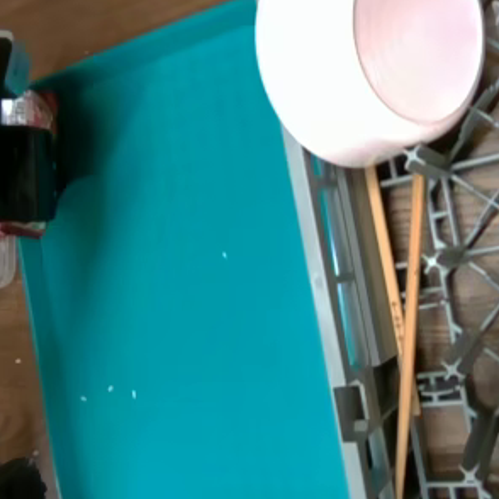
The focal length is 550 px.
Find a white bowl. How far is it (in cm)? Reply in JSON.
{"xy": [369, 46], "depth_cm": 23.3}
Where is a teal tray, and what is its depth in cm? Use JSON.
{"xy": [192, 423], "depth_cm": 44.3}
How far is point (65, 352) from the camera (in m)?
0.50
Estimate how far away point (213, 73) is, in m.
0.41
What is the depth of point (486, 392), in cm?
33.9
